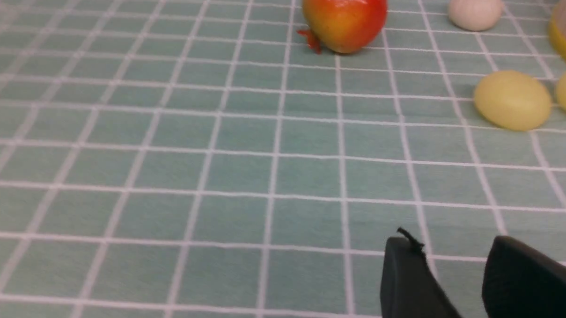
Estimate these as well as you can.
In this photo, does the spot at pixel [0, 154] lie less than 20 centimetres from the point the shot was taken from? No
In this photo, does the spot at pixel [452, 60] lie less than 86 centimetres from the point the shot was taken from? Yes
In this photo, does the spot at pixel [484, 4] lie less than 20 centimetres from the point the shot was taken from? No
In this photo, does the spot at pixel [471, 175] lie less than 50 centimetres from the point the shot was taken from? Yes
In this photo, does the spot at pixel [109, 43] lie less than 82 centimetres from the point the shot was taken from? Yes
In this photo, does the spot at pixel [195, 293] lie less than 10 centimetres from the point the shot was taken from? No
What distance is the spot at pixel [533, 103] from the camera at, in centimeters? Approximately 30.4 centimetres.
